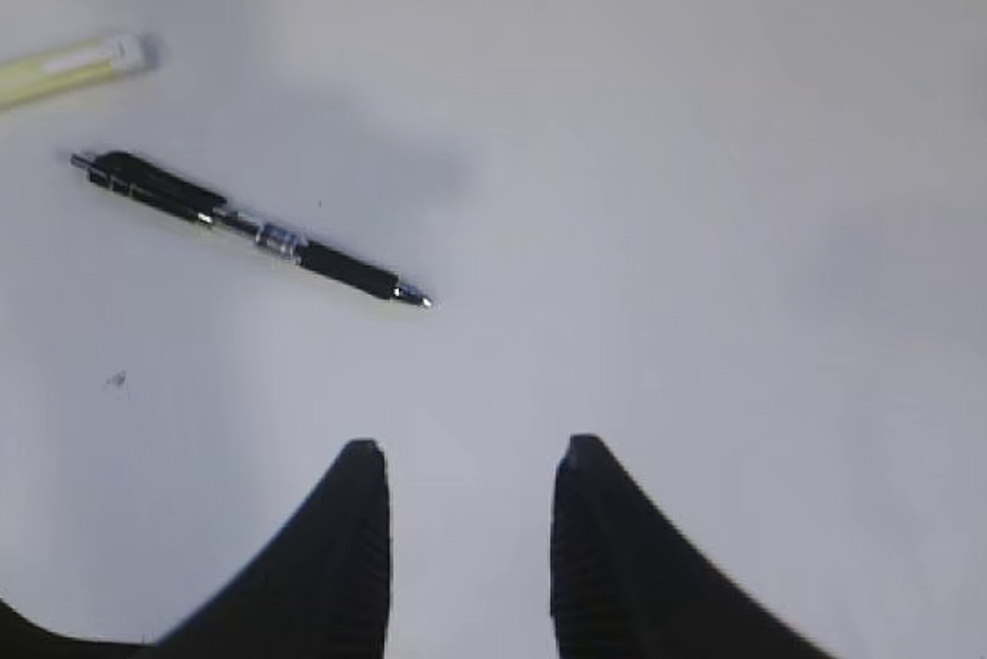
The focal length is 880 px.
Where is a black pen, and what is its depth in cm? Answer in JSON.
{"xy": [125, 176], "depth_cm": 33.7}
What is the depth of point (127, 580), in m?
0.334
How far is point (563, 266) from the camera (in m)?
0.371
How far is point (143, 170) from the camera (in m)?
0.339
